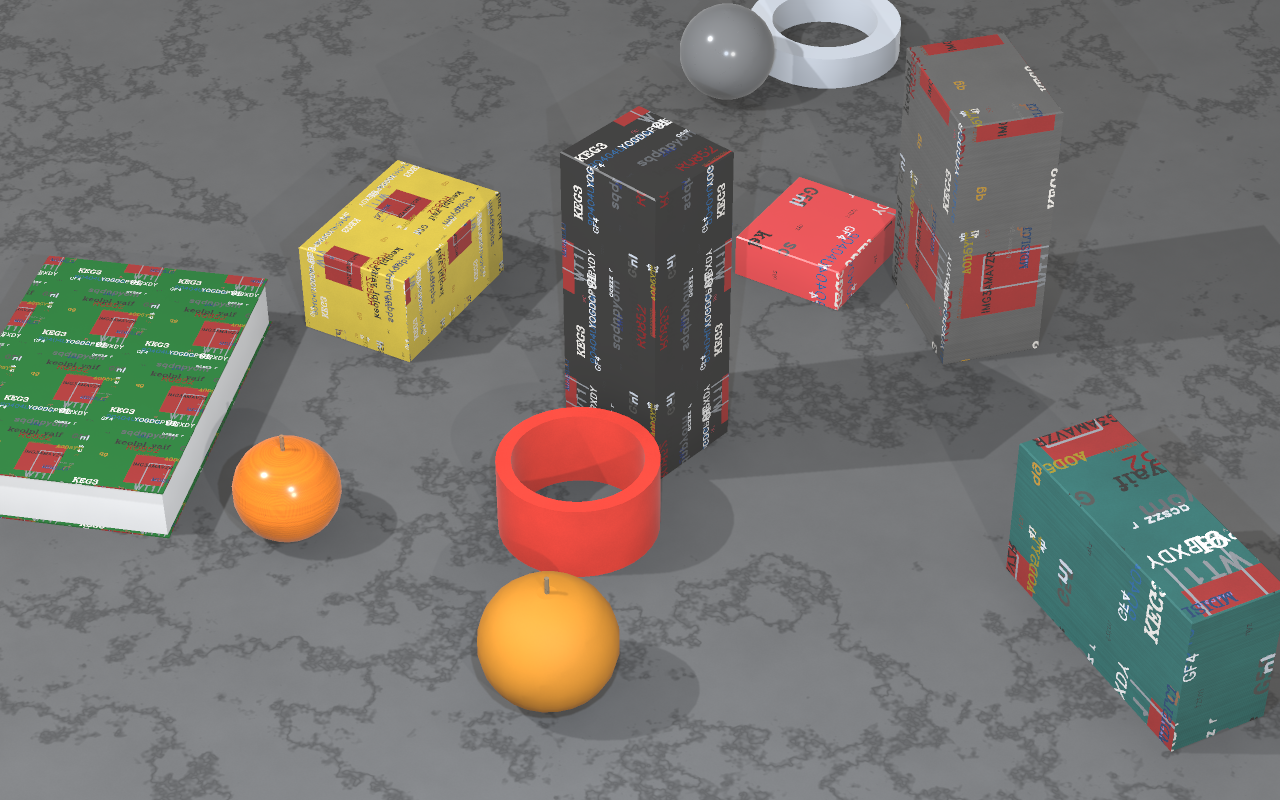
The range from the camera to the box at pixel (1144, 581) is 4.7 ft.
The range from the camera to the ball at pixel (727, 51) is 6.3 ft.
The range from the camera to the point at (394, 212) is 5.7 ft.
The range from the camera to the point at (166, 324) is 5.5 ft.
The range from the camera to the point at (1078, 100) is 6.4 ft.
